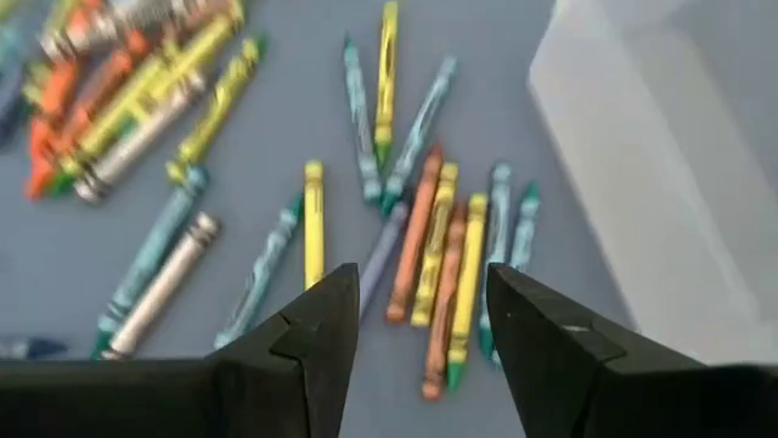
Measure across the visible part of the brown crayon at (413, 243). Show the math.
Physical size ~ 8.8 cm
Opposite edges: (394, 321), (438, 144)
Size in pixels = sqrt((438 - 394)**2 + (321 - 144)**2) = 182 px
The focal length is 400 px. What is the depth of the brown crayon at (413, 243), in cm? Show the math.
Depth = focal length * physical size / size in pixels = 400 * 8.8 / 182 = 19.3 cm
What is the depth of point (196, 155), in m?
0.186
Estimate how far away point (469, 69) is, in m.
0.212
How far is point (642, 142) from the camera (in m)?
0.149
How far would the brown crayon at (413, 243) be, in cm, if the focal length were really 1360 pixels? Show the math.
Depth = focal length * physical size / size in pixels = 1360 * 8.8 / 182 = 65.8 cm
